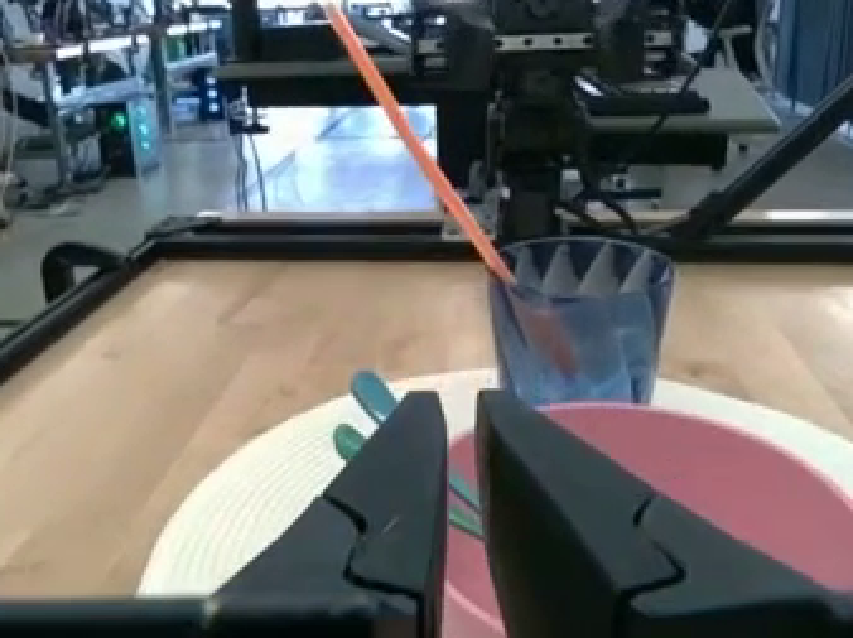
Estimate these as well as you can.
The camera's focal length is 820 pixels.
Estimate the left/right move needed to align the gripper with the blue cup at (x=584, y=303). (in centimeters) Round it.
8cm right
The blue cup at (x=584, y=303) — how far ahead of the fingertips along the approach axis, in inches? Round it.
About 9in
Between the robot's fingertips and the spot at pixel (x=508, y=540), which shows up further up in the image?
The robot's fingertips
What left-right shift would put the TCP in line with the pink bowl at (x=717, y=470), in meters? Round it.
0.12m right
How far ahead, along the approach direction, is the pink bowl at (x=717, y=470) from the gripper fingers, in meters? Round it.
About 0.17m
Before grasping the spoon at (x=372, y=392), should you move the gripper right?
No
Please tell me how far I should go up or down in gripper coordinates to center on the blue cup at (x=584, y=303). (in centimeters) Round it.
8cm down
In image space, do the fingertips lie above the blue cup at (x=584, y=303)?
No
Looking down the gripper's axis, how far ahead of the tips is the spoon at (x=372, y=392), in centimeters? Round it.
About 18cm
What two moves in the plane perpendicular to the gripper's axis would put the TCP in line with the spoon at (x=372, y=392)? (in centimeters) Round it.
1cm left, then 9cm down
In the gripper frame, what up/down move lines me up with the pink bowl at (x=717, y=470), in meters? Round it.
0.12m down
